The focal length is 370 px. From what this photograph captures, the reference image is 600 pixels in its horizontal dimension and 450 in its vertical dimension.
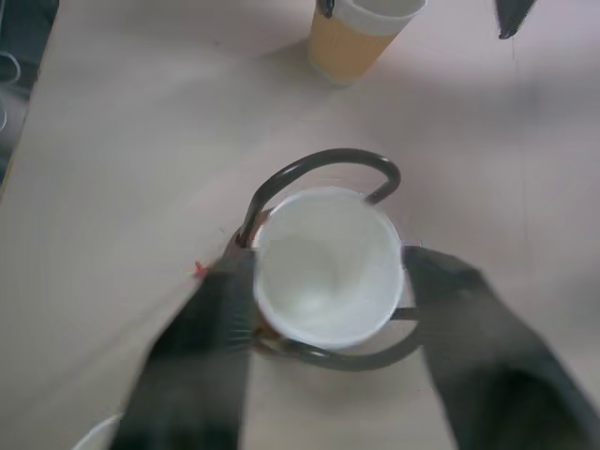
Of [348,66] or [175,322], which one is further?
[348,66]

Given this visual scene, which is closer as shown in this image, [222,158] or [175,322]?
[175,322]

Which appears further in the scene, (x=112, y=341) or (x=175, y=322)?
(x=112, y=341)

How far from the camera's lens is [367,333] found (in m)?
0.167

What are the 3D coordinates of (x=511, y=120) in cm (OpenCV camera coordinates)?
(21.3, -10.4, 35.9)

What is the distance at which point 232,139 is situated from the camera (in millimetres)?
280

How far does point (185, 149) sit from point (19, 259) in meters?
0.126

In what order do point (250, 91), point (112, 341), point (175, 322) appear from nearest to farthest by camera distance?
point (175, 322)
point (112, 341)
point (250, 91)

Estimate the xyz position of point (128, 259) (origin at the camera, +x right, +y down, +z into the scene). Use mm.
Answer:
(-110, 22, 243)

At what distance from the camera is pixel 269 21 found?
31.2 centimetres

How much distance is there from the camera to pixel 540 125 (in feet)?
1.205

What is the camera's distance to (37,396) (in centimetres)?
21.5

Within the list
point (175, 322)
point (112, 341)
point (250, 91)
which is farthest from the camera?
point (250, 91)

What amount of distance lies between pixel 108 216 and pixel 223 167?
85 millimetres

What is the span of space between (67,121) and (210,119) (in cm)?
9.8

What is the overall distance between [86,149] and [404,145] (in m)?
0.246

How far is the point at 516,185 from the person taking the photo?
0.340 m

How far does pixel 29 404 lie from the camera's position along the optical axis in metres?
0.214

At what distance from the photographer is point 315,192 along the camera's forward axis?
18.6 centimetres

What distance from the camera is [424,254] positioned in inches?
3.81

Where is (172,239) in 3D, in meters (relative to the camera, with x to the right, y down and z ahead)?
(-0.084, 0.009, 0.253)

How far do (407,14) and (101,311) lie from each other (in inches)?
10.86

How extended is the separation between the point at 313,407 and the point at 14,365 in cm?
18.4
